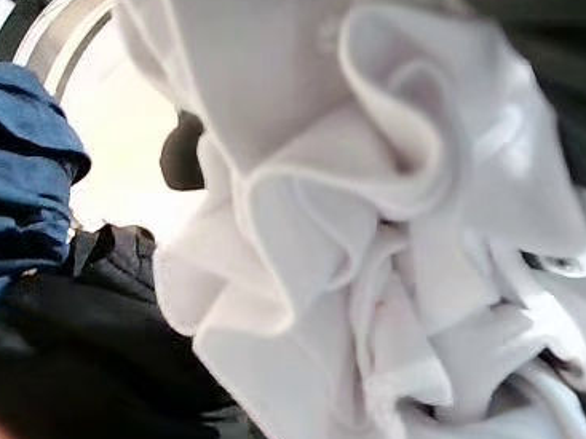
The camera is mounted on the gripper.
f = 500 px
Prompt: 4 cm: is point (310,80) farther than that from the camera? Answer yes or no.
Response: Yes.

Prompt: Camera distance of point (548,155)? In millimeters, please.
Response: Approx. 75 mm.

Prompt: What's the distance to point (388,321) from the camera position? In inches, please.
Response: Approx. 3.5 in.

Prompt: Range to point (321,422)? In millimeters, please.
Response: Approx. 90 mm.

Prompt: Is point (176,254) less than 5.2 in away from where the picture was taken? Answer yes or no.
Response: Yes.

